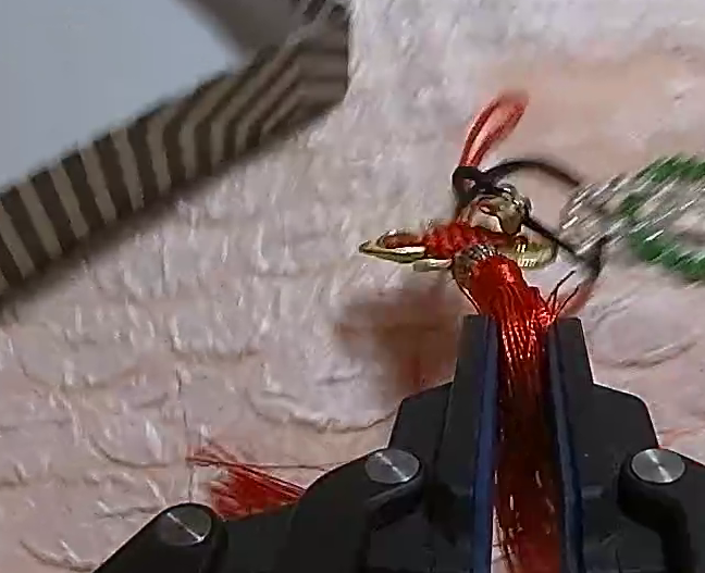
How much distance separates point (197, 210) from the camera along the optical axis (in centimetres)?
22.2

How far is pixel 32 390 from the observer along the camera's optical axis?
7.21 inches

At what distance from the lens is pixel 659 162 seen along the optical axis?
0.23m

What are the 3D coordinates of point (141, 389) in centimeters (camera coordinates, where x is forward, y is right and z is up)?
(18.5, -6.1, -3.0)

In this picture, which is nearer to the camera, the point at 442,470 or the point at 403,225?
the point at 442,470

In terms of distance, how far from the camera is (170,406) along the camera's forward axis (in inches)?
7.15

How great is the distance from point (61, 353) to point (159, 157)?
70mm

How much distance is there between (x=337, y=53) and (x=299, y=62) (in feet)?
0.06

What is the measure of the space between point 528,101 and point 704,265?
3.85 inches

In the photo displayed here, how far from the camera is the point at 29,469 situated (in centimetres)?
16.9

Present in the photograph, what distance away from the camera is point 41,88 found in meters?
0.26

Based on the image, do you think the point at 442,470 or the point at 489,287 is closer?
the point at 442,470

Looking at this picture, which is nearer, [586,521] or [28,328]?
[586,521]

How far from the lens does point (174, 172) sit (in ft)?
0.72

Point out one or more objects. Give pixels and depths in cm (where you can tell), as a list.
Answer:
- green bead bracelet [700, 222]
- red tassel ornament [515, 276]: 13.3 cm

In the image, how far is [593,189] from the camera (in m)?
0.22

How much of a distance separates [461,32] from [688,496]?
255 millimetres

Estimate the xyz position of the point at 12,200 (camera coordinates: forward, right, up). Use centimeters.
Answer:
(17.9, -10.2, 2.1)
